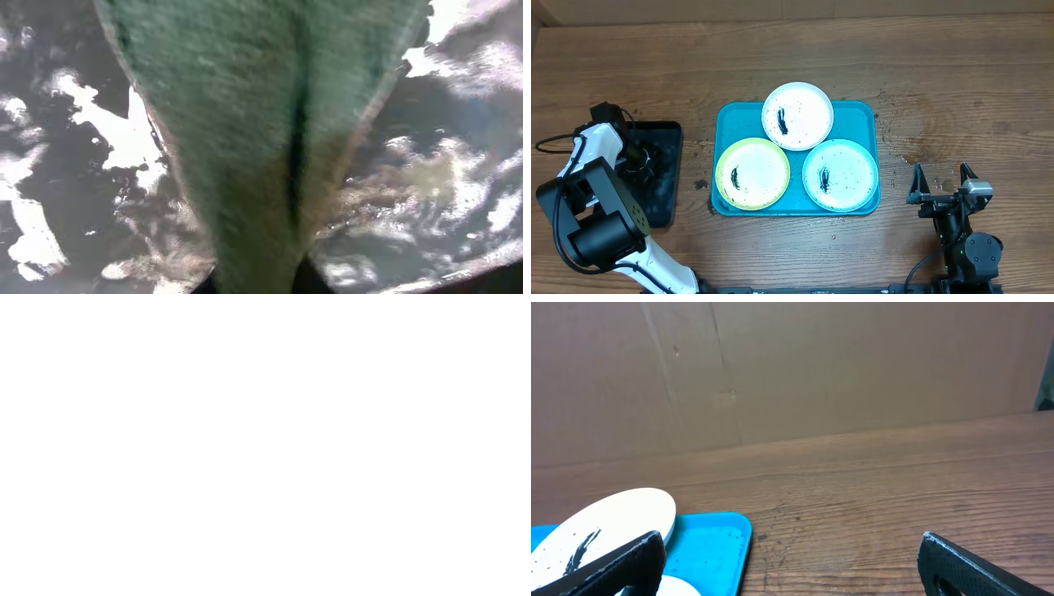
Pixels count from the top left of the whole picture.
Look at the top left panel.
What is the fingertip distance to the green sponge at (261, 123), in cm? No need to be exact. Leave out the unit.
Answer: 5
